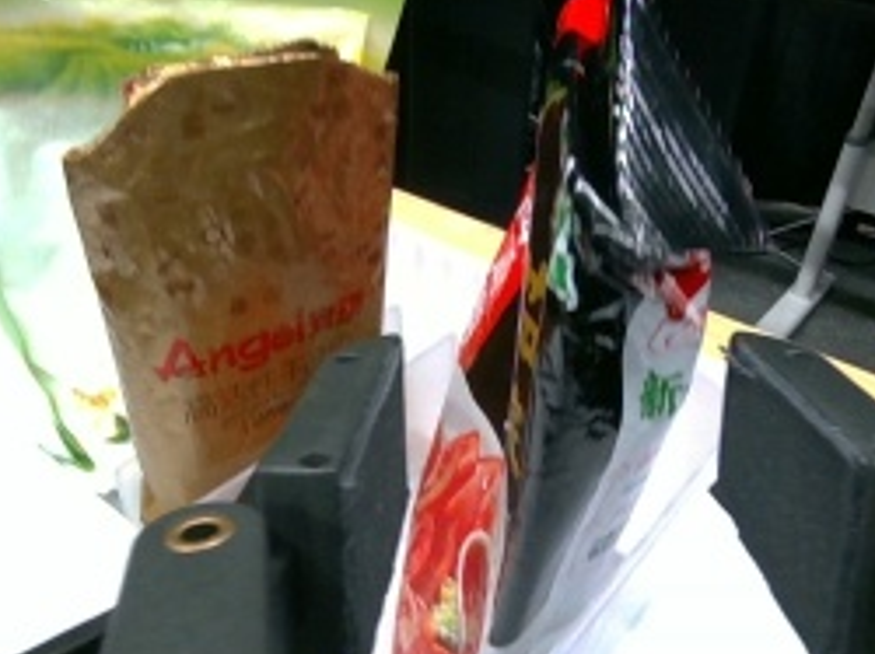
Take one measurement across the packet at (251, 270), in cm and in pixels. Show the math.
Physical size ≈ 7.8 cm
Edge pixels: (102, 306), (382, 240)
Apparent size = sqrt((382 - 102)^2 + (306 - 240)^2) = 288 px
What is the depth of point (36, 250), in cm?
25.2
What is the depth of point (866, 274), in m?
1.835
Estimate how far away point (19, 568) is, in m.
0.269
